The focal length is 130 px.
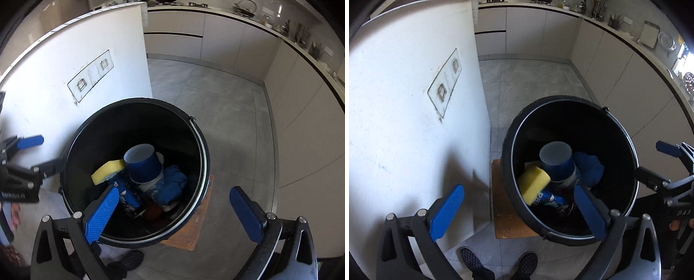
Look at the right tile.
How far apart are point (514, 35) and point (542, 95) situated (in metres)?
0.844

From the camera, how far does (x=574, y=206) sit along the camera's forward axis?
10.34 inches

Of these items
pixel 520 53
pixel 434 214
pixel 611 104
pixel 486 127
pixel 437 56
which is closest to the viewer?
pixel 434 214

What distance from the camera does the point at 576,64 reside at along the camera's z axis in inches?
51.03

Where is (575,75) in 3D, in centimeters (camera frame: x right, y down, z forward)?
(72.0, -88.6, 134.5)

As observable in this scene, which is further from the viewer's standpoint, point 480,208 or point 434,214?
point 480,208

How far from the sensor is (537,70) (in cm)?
131.7

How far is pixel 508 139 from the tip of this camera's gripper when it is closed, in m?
0.069

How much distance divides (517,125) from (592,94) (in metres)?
1.304

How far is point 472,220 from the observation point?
1.210 ft

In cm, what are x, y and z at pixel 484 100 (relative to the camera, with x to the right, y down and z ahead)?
(-18.3, -26.5, 69.9)

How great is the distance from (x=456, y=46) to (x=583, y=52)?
145.5cm

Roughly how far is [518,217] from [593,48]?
4.908 feet

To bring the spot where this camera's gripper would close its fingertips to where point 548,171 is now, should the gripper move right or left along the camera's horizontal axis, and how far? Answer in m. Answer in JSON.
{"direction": "right", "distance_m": 0.064}

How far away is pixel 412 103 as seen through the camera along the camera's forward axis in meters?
0.123

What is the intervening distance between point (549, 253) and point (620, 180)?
73.5cm

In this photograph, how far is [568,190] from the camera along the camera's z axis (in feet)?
0.929

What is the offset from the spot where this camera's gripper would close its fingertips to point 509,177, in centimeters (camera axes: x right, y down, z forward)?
(-0.9, 0.2, 2.7)

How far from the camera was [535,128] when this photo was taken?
0.794 ft

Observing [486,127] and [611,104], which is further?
[611,104]

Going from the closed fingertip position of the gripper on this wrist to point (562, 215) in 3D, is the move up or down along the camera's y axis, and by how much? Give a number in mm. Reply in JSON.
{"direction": "down", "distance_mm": 115}

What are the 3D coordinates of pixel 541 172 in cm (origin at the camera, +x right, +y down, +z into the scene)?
(4.2, 4.6, 22.7)

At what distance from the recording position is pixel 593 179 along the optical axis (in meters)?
0.252

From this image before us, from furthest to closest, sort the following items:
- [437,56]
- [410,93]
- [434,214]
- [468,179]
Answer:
[468,179] → [437,56] → [410,93] → [434,214]

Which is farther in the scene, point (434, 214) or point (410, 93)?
point (410, 93)

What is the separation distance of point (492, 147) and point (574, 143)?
65.5 cm

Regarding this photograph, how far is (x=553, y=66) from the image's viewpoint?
1.384m
